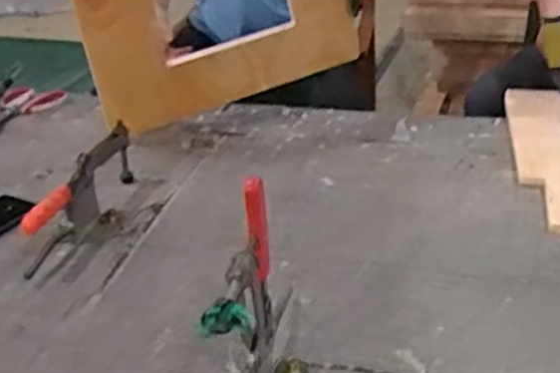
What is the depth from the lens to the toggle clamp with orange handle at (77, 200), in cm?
101.2
